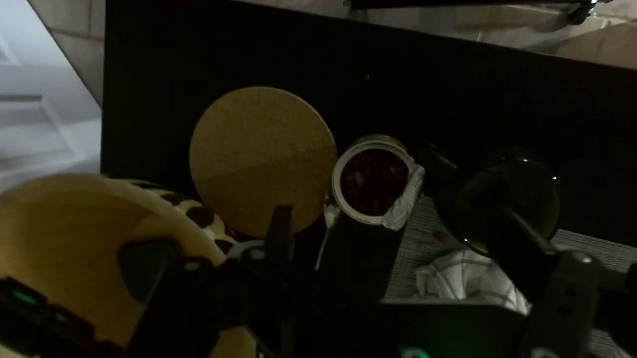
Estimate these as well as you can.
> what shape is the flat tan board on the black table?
round
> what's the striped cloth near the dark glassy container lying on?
a grey woven mat
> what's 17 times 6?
102
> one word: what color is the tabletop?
black
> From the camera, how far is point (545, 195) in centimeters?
Roughly 30 centimeters from the viewpoint.
